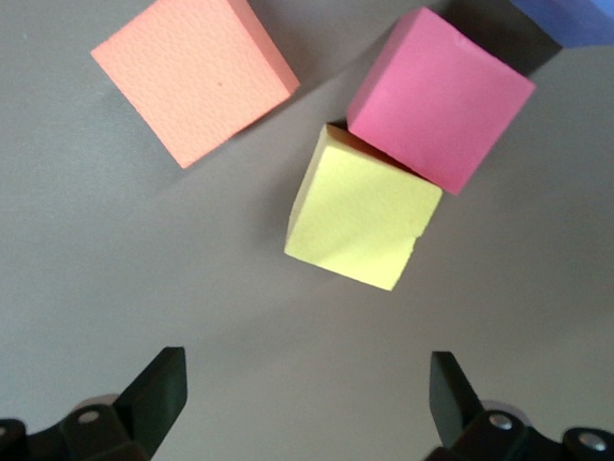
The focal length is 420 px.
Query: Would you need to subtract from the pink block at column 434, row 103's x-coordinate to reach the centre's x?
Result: yes
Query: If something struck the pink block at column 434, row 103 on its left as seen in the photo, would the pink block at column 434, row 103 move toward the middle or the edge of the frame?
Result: the edge
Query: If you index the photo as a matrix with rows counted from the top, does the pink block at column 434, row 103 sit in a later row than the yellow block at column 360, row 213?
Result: no
